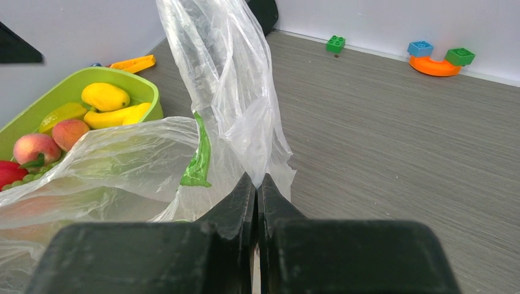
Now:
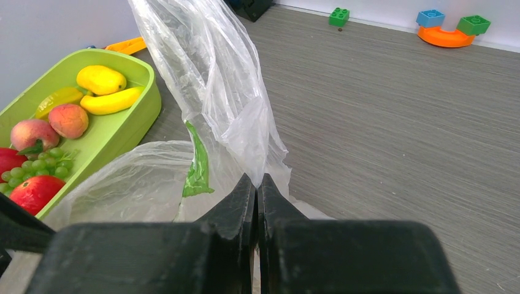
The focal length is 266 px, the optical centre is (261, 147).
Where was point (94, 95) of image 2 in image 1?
[98, 111]
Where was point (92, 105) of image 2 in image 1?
[96, 120]
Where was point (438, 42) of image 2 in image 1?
[428, 71]
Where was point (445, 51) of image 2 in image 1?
[434, 79]
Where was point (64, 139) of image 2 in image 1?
[65, 153]
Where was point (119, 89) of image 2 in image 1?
[123, 106]
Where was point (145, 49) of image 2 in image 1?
[150, 67]
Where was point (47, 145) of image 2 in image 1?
[49, 159]
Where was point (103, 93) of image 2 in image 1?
[107, 109]
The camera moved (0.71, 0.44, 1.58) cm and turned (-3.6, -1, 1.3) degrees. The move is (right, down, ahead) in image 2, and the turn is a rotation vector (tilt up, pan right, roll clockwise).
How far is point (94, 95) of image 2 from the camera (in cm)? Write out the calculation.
Match in image 1: (98, 111)
Lens distortion: small
Corrected for the turn = (98, 111) rotated by (3.6, 1, -1.3) degrees = (102, 98)
Disparity in x = 102 - 94 = 8 px, too small to triangulate
Depth ≈ 58.1 cm
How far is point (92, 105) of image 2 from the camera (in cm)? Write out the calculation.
Match in image 1: (96, 120)
Lens distortion: small
Corrected for the turn = (96, 120) rotated by (3.6, 1, -1.3) degrees = (100, 107)
Disparity in x = 100 - 92 = 8 px, too small to triangulate
Depth ≈ 53.9 cm
